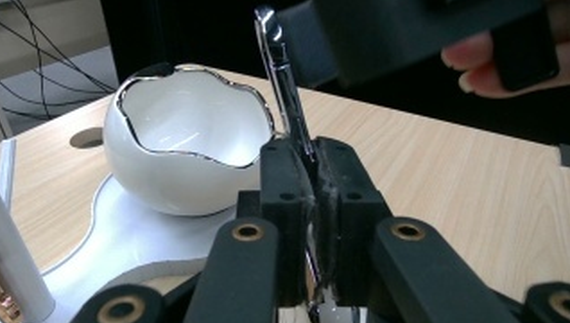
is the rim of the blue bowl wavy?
The rim is wavy, but the bowl is white

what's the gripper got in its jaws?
a slim, shiny silver metal object

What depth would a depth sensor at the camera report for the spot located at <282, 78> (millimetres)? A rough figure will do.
It's 103 mm away.

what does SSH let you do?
log into a remote machine securely

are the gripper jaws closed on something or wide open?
They're closed on something.

